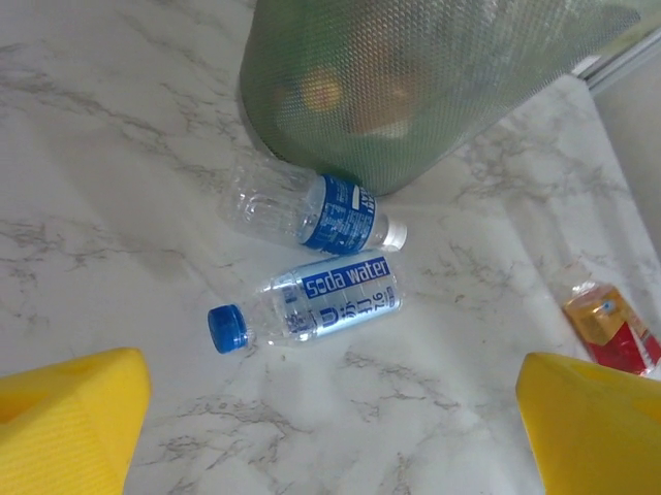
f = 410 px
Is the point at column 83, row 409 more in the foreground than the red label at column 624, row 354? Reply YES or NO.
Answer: YES
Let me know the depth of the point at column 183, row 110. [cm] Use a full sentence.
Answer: The camera is separated from the point at column 183, row 110 by 36.4cm.
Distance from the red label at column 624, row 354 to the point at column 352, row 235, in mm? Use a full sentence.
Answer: The straight-line distance between the point at column 352, row 235 and the red label at column 624, row 354 is 342mm.
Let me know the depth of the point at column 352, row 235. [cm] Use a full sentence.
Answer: The estimated depth of the point at column 352, row 235 from the camera is 32.9cm.
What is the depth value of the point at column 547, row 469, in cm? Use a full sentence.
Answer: The z-distance from the camera to the point at column 547, row 469 is 8.4cm.
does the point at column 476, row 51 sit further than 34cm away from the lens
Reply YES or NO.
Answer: NO
